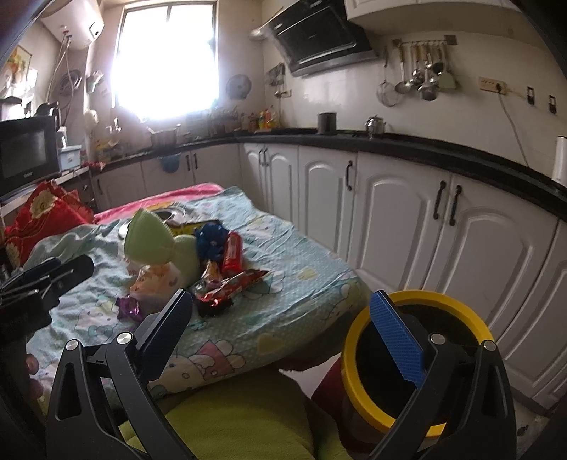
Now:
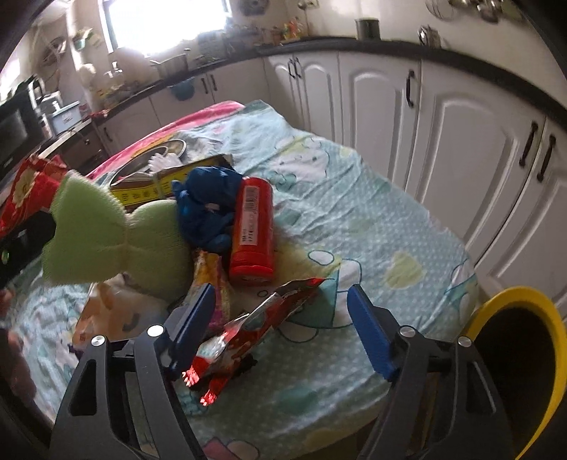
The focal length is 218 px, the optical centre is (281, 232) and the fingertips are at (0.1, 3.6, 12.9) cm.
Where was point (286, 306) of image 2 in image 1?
[248, 279]
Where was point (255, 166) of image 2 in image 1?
[232, 230]
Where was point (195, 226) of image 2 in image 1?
[204, 250]
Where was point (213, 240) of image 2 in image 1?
[214, 256]
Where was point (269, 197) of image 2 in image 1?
[241, 242]
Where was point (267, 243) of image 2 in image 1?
[240, 259]
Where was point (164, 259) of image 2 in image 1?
[189, 261]
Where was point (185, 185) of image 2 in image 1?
[201, 230]
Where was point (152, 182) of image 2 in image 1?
[180, 227]
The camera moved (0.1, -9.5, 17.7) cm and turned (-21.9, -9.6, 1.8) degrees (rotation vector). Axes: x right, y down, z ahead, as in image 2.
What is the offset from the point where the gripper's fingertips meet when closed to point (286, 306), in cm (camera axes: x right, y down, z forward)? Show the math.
Match in image 1: (248, 279)
Lens distortion: small
Corrected for the turn = (248, 279) rotated by (21.9, 9.6, -1.8) degrees = (285, 195)
Shift in y = 195 - 306 = -111 px
Pixels from centre = 195 - 232 = -37 px
Depth = (focal length * move down - pixels from centre * move ahead) / shift = (218 * (-9.5) - (-37) * 17.7) / (-111) = (-2071 - (-654.9)) / (-111) = -1416.1 / (-111) = 12.8 cm
Right of the camera ~ 0.3 cm
Down from the camera ~ 4.6 cm
From the fingertips = (right, down, depth) - fingertips = (0.3, 4.6, 12.8) - (0.1, 3.6, 12.9) = (0.2, 1.0, -0.1) cm
Between the fingers? yes
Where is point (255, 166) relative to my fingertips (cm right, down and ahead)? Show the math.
Match in image 1: (232, 230)
Lens distortion: too large to triangulate
Depth ~ 27.9 cm
Right of the camera ~ -3.5 cm
Down from the camera ~ -8.7 cm
From the fingertips = (right, down, depth) - fingertips = (-3.5, -8.7, 27.9) - (0.1, 3.6, 12.9) = (-3.6, -12.3, 15.0) cm
Between the fingers? no
